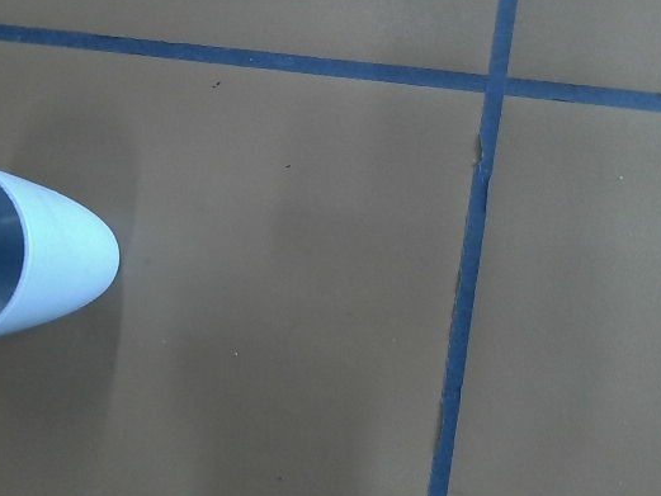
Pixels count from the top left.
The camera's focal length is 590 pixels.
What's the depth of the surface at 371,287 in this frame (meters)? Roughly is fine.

0.33 m

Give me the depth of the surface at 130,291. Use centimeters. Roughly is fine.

34 cm

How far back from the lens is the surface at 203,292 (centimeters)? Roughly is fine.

34 cm

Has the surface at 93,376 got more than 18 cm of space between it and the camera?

yes

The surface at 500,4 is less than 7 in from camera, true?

no

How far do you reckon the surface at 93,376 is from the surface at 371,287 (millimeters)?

170 mm

